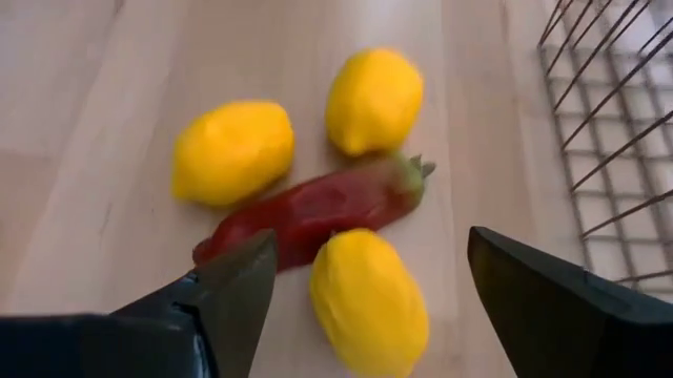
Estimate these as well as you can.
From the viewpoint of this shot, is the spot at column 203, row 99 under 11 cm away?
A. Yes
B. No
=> B
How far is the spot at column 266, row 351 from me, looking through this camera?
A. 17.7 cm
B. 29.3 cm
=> A
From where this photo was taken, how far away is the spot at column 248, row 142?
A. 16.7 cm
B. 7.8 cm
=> A
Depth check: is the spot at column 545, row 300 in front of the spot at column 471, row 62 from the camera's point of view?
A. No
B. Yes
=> B
